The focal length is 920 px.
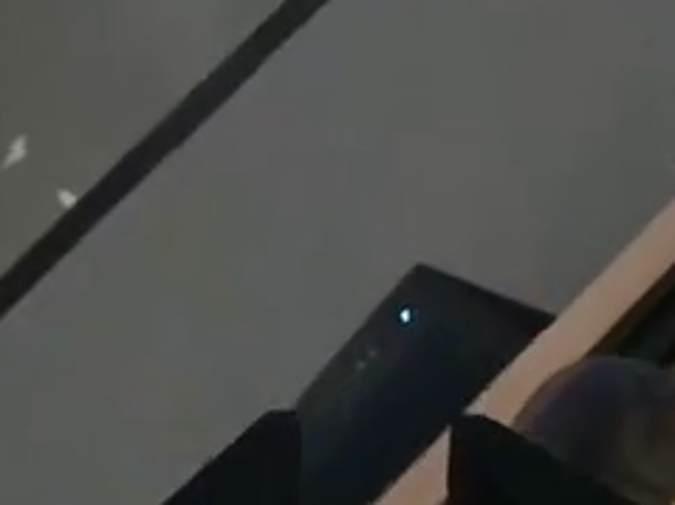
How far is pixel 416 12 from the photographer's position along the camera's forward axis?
1564 mm

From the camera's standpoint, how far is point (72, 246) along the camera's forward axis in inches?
60.89

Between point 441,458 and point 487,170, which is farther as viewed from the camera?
point 487,170

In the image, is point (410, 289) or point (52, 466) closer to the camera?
point (410, 289)

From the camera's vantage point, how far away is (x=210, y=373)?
4.440 feet

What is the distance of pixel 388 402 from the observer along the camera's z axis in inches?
28.44

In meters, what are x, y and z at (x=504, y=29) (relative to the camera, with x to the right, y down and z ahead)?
(0.265, -0.355, 1.496)

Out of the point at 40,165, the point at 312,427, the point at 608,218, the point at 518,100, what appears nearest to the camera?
the point at 312,427

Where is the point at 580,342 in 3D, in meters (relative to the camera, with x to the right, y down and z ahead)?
(0.085, 0.032, 0.323)

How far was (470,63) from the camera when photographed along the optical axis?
1481 mm

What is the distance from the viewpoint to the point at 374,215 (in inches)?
55.11

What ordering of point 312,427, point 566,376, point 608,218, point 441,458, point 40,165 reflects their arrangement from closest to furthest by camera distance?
1. point 566,376
2. point 441,458
3. point 312,427
4. point 608,218
5. point 40,165

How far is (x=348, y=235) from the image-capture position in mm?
1397

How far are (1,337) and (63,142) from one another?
0.384 metres

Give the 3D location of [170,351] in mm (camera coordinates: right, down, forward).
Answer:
(-256, 153, 1390)

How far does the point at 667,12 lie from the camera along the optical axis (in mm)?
1418

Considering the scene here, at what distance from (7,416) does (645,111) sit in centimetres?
107.9

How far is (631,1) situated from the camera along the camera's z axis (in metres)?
1.450

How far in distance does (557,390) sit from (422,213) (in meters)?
1.140

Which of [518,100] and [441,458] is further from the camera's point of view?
[518,100]

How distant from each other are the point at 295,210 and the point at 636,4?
61.5 centimetres

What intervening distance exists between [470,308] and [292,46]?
0.978 metres

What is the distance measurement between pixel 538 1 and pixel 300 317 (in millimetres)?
640
